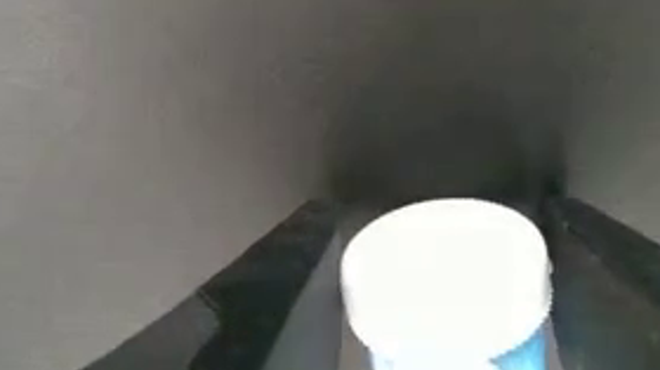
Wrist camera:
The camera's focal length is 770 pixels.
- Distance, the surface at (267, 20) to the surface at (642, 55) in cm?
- 5.2 cm
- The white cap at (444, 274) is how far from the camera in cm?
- 9.2 cm
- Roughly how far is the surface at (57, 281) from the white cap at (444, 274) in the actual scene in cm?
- 7.0 cm
